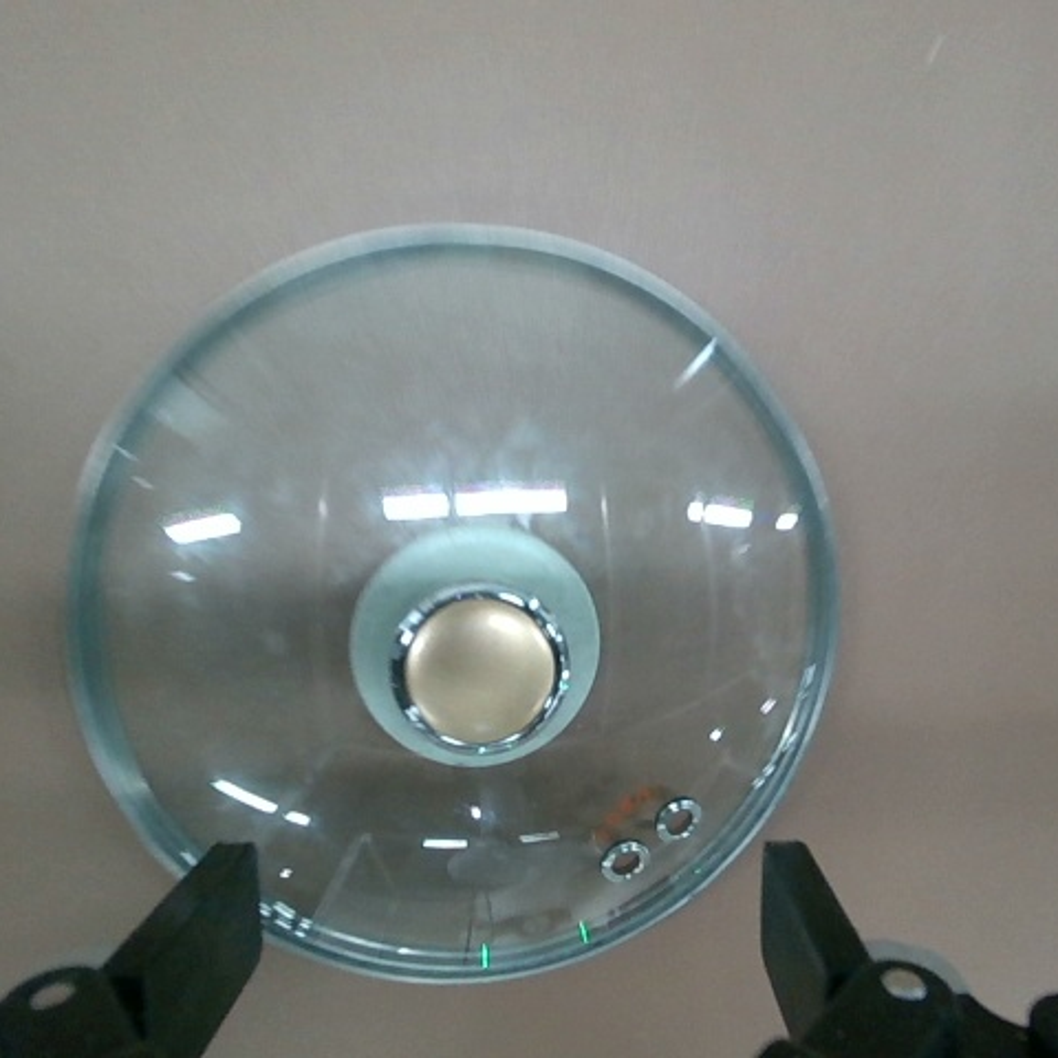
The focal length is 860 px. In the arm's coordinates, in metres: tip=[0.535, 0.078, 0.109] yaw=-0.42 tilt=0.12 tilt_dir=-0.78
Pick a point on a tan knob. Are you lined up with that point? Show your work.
Tan knob: at (479, 666)
Where the gripper would land: (500, 743)
Offset right in the picture: about -0.004 m
Offset up in the picture: about 0.022 m
Picture right, in the arm's axes = (cos(yaw), sin(yaw)) = (cos(-0.42), sin(-0.42)) = (0.913, -0.408)
Picture up, in the arm's axes = (-sin(yaw), cos(yaw)) = (0.408, 0.913)
Move = offset right * picture right + offset up * picture up = -0.004 * (0.913, -0.408) + 0.022 * (0.408, 0.913) = (0.005, 0.022) m
Goal = tip + move = (0.535, 0.078) + (0.005, 0.022) = (0.540, 0.100) m
Distance to move = sqrt(0.005^2 + 0.022^2) = 0.023 m
Lined up (within 0.02 m)? 0.023 >= 0.02, so no
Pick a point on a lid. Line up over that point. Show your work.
Lid: at (455, 556)
Where the gripper would land: (500, 743)
Offset right in the picture: about -0.010 m
Offset up in the picture: about 0.048 m
Picture right, in the arm's axes = (cos(yaw), sin(yaw)) = (cos(-0.42), sin(-0.42)) = (0.913, -0.408)
Picture up, in the arm's axes = (-sin(yaw), cos(yaw)) = (0.408, 0.913)
Move = offset right * picture right + offset up * picture up = -0.010 * (0.913, -0.408) + 0.048 * (0.408, 0.913) = (0.010, 0.048) m
Goal = tip + move = (0.535, 0.078) + (0.010, 0.048) = (0.545, 0.126) m
Distance to move = sqrt(0.010^2 + 0.048^2) = 0.049 m
Lined up before moving (within 0.02 m)? 0.049 >= 0.02, so no
